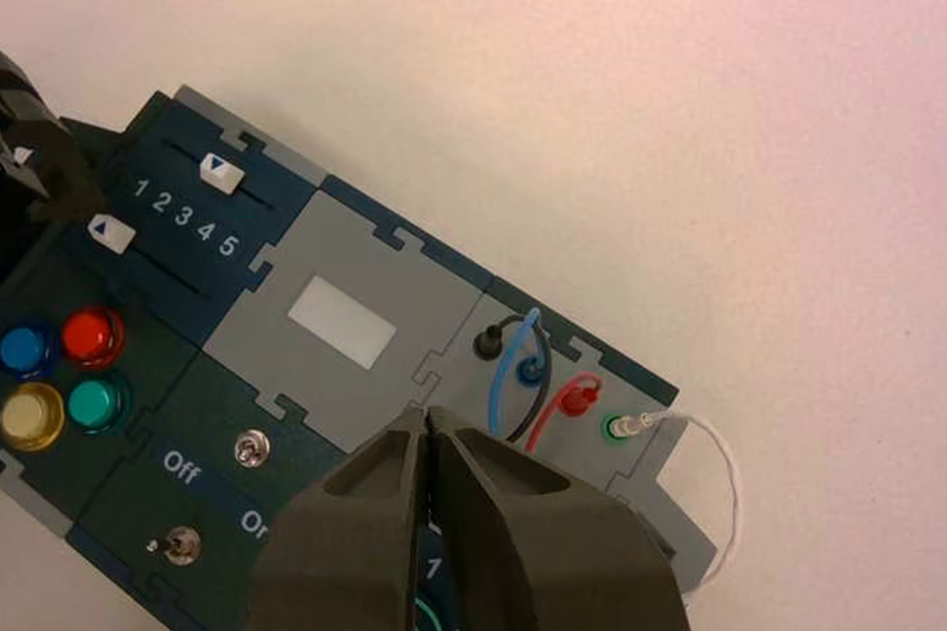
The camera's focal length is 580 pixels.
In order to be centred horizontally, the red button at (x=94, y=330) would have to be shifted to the right.
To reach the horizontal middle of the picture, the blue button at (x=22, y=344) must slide right.
